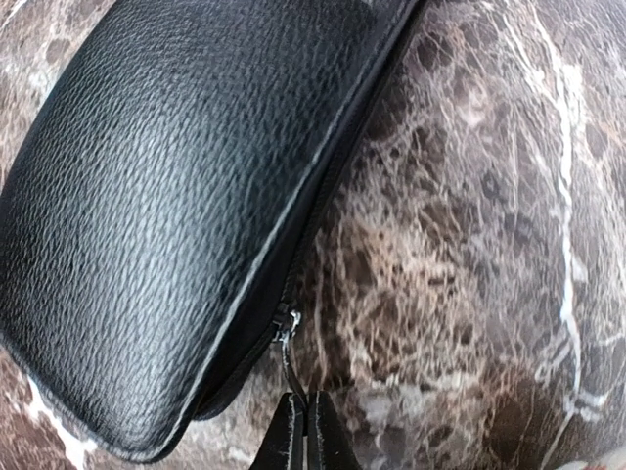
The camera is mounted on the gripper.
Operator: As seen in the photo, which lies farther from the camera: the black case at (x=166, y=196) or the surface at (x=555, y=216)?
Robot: The surface at (x=555, y=216).
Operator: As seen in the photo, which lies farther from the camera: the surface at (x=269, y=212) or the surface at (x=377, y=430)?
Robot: The surface at (x=377, y=430).
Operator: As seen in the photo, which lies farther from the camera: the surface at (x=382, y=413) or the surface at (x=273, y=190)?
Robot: The surface at (x=382, y=413).
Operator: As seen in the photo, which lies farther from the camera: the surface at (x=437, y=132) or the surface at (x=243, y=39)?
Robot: The surface at (x=437, y=132).
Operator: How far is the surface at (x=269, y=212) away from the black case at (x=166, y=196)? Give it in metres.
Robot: 0.025 metres.
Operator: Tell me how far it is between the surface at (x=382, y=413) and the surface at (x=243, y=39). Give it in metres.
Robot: 0.123 metres.
